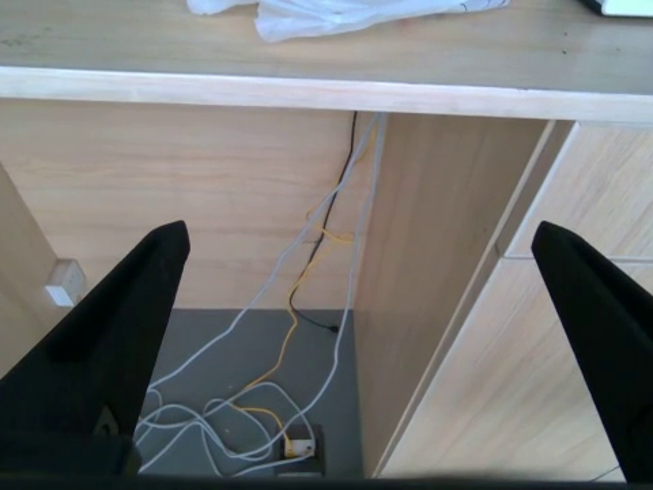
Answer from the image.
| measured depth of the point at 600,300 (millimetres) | 98 |
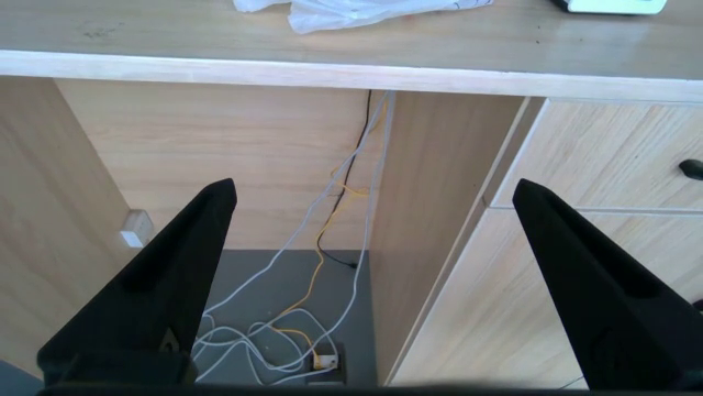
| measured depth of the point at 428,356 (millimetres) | 718 |
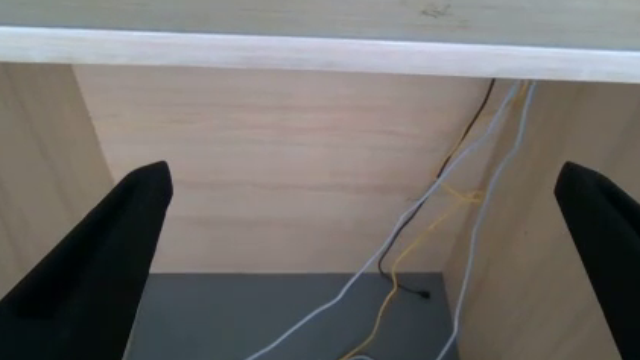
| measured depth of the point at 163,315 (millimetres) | 1208 |
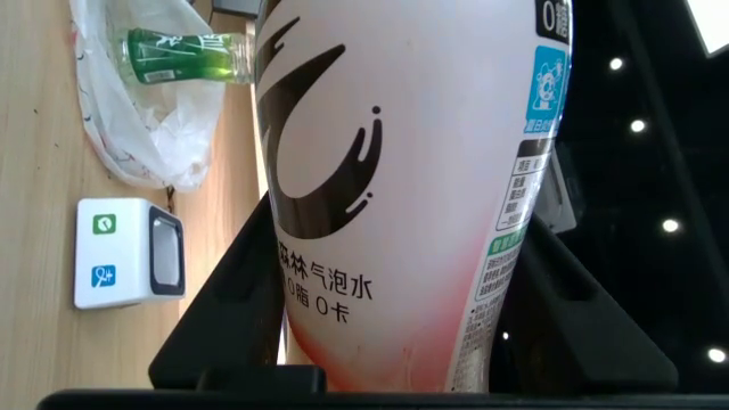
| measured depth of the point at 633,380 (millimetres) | 64 |
